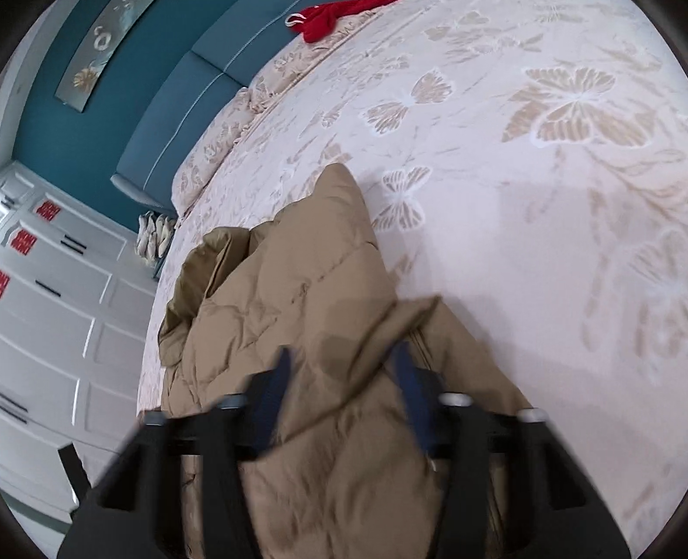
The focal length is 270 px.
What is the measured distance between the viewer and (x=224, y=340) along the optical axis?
0.191 metres

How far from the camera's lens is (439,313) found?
12.2cm

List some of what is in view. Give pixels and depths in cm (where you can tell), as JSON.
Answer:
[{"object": "red garment", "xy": [329, 18]}, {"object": "jacket", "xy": [298, 293], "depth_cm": 16.7}, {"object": "teal headboard", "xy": [177, 106], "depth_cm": 106.8}]

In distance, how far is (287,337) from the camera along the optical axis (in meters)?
0.155

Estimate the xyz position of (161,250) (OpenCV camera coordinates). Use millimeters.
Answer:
(-1219, -193, 1495)

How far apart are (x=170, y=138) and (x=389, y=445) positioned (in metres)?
1.721

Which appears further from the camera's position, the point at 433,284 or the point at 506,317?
the point at 433,284

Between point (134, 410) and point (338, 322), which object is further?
point (134, 410)

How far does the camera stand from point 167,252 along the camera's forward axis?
4.878ft

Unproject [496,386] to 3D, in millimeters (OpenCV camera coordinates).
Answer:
(63, 44, 91)

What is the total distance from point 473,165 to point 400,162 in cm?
7.0

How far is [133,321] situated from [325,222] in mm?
1746

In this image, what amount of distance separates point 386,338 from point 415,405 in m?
0.043

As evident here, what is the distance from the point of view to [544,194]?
0.114 m

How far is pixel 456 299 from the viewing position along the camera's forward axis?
0.432 ft

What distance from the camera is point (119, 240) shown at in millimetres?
1495

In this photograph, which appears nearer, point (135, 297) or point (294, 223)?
point (294, 223)

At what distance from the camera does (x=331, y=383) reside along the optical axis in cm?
11.9
